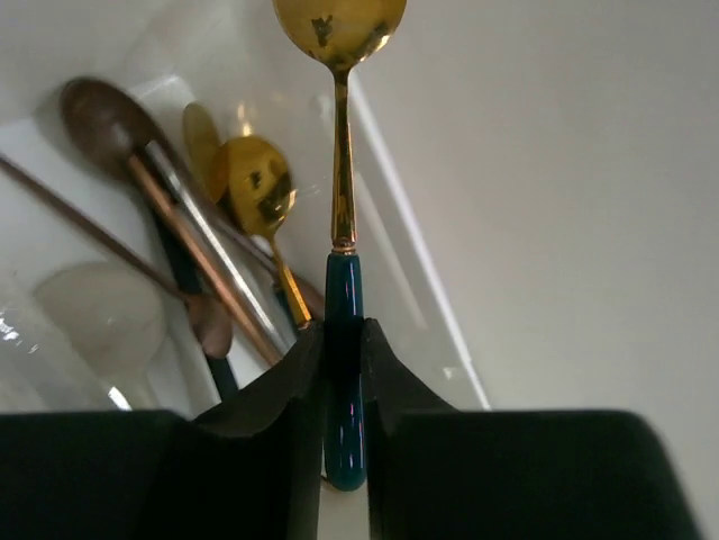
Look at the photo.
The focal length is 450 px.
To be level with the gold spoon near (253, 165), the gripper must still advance 9.4cm.
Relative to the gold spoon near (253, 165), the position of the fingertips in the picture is lower.
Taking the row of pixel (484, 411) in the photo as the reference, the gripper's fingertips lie above it.
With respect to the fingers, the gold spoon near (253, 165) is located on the left.
